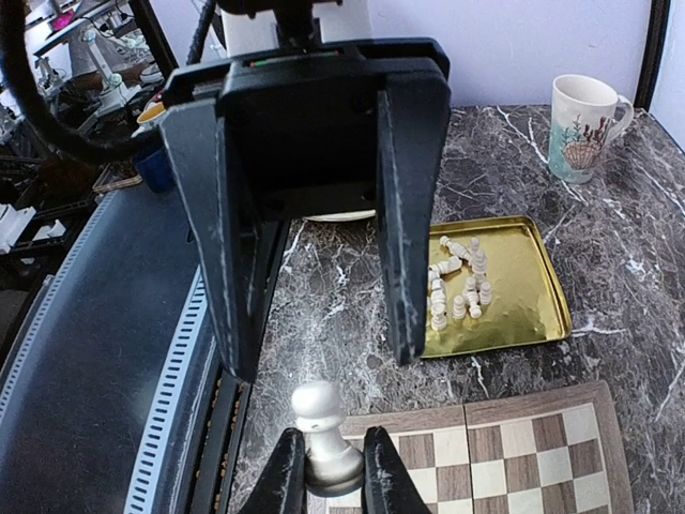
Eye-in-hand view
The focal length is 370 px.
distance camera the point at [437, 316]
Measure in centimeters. 36.0 centimeters
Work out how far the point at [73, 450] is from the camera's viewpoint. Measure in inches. 13.7 inches
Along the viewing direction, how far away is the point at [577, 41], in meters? 0.524 meters
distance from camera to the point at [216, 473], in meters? 0.316 meters
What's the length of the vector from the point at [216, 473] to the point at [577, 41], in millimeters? 905 millimeters
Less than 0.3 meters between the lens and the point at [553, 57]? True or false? false
